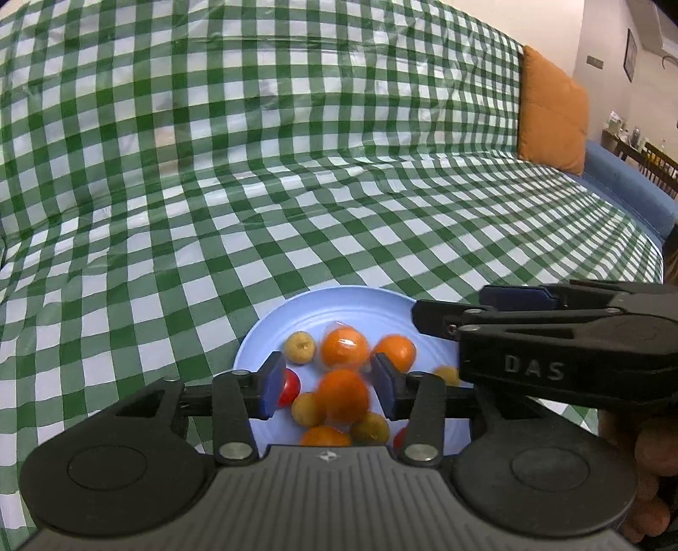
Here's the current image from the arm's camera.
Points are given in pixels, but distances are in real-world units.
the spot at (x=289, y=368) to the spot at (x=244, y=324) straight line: 67 millimetres
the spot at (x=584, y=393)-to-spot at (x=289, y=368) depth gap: 186 millimetres
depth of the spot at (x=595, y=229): 589 millimetres
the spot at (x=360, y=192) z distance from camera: 499 millimetres
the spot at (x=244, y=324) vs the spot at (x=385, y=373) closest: the spot at (x=385, y=373)
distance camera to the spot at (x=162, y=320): 278 millimetres
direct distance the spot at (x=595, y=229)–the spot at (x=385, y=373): 829 millimetres
